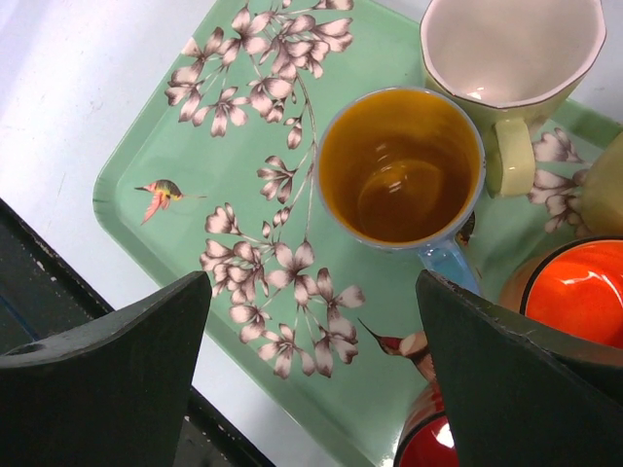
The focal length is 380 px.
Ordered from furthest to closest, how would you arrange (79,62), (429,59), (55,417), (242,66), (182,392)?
(79,62), (242,66), (429,59), (182,392), (55,417)

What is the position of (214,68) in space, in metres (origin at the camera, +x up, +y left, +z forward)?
(0.164, 0.099, 0.371)

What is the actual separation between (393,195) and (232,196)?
145mm

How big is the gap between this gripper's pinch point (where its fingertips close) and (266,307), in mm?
184

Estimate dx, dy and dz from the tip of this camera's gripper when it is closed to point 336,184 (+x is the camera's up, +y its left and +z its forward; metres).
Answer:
(0.048, -0.014, 0.079)

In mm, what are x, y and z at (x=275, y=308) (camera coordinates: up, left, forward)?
(-61, 33, 320)

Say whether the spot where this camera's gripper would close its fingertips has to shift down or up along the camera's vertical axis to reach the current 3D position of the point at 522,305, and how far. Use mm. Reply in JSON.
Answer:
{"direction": "down", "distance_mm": 19}

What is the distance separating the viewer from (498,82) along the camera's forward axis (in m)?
0.276

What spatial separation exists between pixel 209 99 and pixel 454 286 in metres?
0.323

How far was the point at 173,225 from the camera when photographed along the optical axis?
362mm

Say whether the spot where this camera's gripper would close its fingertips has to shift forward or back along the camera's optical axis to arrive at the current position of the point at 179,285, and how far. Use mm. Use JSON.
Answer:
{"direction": "back", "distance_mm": 26}

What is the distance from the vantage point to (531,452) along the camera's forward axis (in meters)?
0.076

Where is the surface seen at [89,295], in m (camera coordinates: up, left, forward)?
(-0.061, 0.234, 0.389)

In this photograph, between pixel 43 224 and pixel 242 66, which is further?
pixel 43 224

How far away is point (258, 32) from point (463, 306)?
1.142 ft

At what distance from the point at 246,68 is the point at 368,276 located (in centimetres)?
22.7

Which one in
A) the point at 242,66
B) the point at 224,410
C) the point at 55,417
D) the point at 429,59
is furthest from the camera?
the point at 242,66

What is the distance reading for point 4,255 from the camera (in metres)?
0.425

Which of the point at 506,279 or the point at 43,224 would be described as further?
the point at 43,224

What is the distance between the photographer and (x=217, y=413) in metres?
0.331

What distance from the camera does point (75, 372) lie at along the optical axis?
0.067 metres

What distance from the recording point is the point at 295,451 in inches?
11.99

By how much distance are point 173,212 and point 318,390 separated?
210mm

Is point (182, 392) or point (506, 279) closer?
point (182, 392)

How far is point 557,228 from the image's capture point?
268mm

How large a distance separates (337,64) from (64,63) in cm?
33.4

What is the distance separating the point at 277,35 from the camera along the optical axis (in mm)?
355
